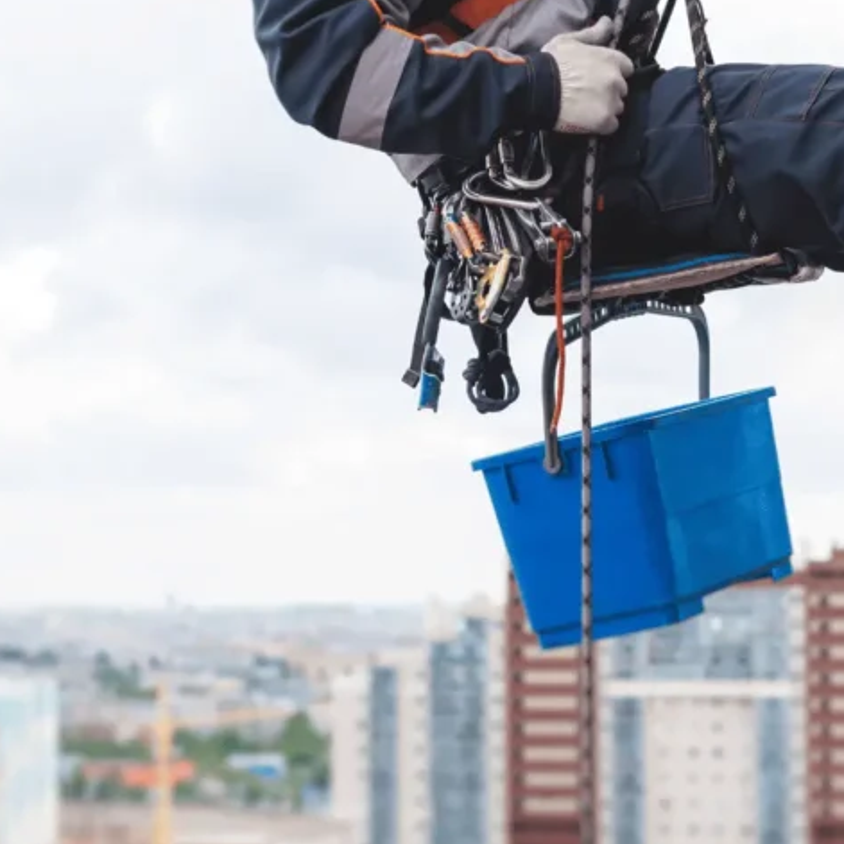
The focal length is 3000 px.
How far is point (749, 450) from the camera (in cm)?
416.9
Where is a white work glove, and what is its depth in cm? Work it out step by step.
Pixel: (592, 79)
Endpoints: (590, 25), (592, 135)
Apparent span = √((592 - 590)² + (135 - 25)²) = 110 px
Physical span ≈ 14.0 cm
Depth = focal length · physical span / apparent span = 3000 · 14.0 / 110 = 381.8 cm
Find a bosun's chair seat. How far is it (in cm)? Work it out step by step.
Pixel: (680, 278)
Endpoints: (533, 301), (814, 271)
Apparent span = √((814 - 533)² + (301 - 271)²) = 283 px
Physical span ≈ 37.9 cm
Depth = focal length · physical span / apparent span = 3000 · 37.9 / 283 = 401.8 cm
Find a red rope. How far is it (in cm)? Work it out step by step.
Pixel: (559, 341)
Endpoints: (554, 438), (561, 228)
Apparent span = √((561 - 554)² + (438 - 228)²) = 210 px
Physical span ≈ 27.2 cm
Depth = focal length · physical span / apparent span = 3000 · 27.2 / 210 = 388.6 cm
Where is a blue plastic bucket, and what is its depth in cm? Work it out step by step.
Pixel: (645, 518)
Endpoints: (515, 565), (778, 470)
Apparent span = √((778 - 515)² + (565 - 470)²) = 280 px
Physical span ≈ 38.5 cm
Depth = focal length · physical span / apparent span = 3000 · 38.5 / 280 = 412.5 cm
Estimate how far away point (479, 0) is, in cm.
396.6
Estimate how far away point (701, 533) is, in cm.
412.2
